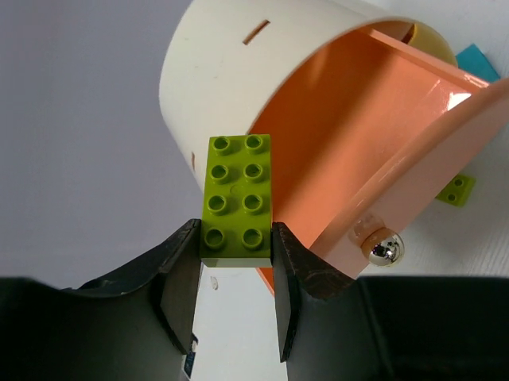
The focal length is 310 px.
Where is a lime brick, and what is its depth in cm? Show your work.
Position in the image: (237, 204)
Endpoints: (235, 266), (237, 137)
Size in pixels = sqrt((237 - 235)**2 + (266 - 137)**2) = 129 px
Real size ~ 6.4 cm
Depth = focal length * real size / size in pixels = 310 * 6.4 / 129 = 15.4 cm
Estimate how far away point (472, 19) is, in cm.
32.0
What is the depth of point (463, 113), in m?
0.133
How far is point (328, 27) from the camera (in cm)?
18.8
